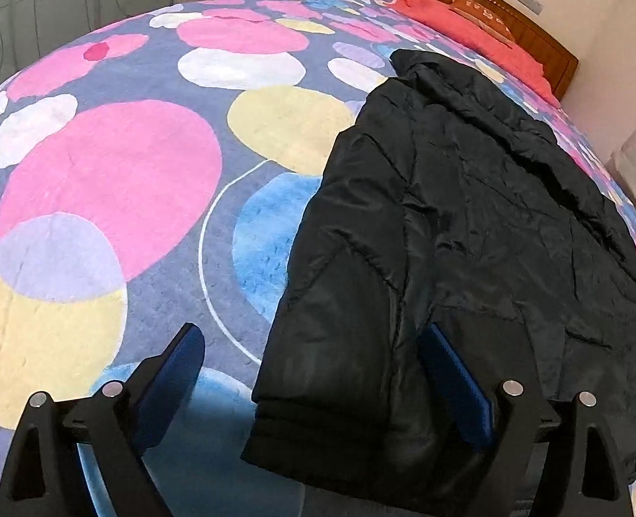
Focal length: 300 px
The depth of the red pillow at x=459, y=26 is 93.1 cm.
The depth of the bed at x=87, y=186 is 12.7 cm.
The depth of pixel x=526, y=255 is 15.9 cm.
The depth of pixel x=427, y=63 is 28.3 cm.
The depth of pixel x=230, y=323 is 11.5 cm.
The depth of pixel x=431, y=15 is 94.5 cm.
